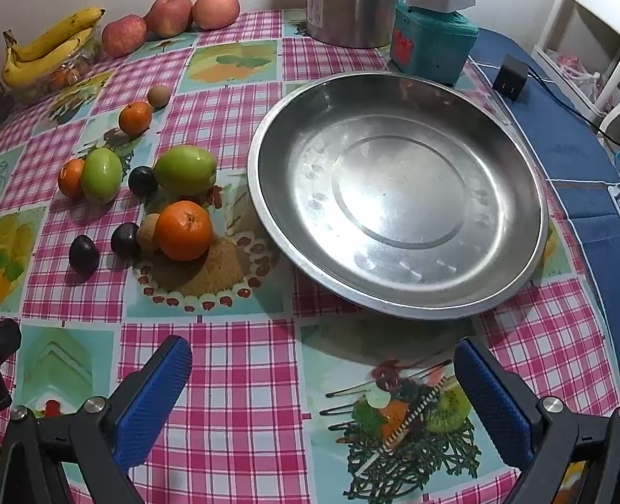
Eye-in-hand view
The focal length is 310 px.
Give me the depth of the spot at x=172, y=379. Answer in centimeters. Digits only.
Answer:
8.9
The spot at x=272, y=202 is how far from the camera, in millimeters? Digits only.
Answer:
197
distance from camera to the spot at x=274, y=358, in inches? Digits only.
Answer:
7.0
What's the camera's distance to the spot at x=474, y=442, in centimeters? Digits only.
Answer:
13.9
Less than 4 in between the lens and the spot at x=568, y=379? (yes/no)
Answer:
no
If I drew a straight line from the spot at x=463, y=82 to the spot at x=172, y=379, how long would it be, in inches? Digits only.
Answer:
16.4
